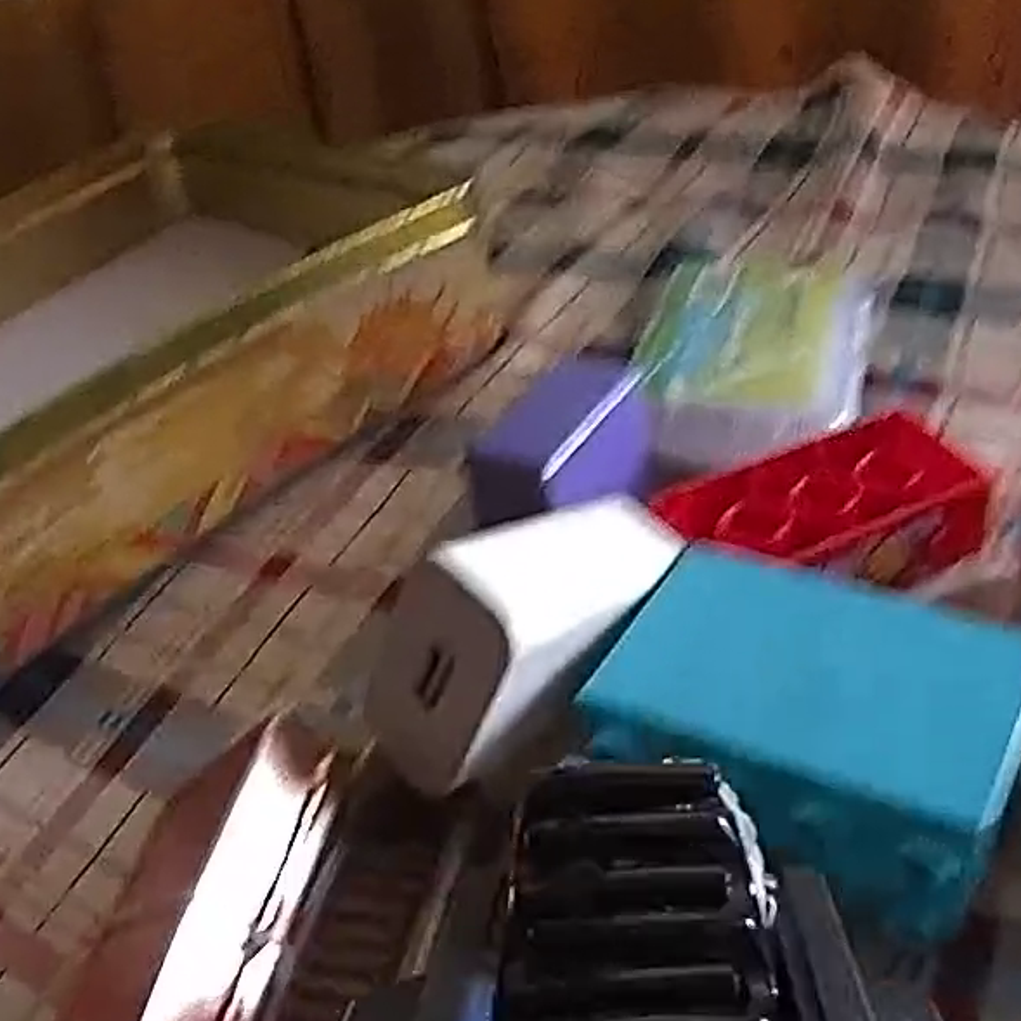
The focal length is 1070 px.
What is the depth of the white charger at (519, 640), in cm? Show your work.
Physical size ~ 3.0 cm
Edges: (419, 564), (576, 684)
Size in the image = sqrt((576 - 419)**2 + (684 - 564)**2) = 198 px
Distance = focal length * physical size / size in the image = 1070 * 3.0 / 198 = 16.2 cm
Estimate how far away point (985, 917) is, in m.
0.154
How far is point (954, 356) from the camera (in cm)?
27.8
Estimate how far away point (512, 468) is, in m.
0.194
